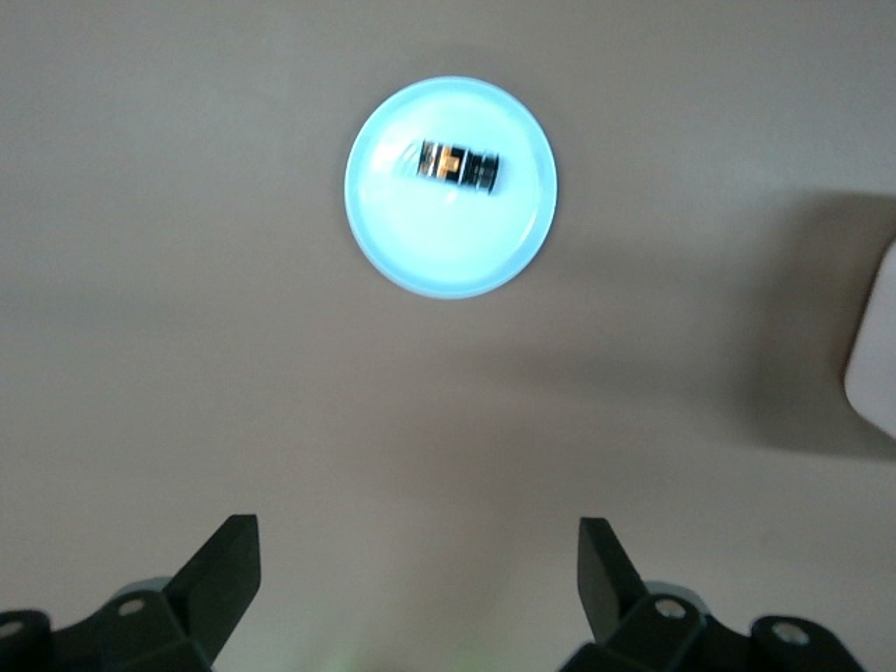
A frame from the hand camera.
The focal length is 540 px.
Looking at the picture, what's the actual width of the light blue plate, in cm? 18.6 cm.
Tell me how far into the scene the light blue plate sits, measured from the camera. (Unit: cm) 49.9 cm.
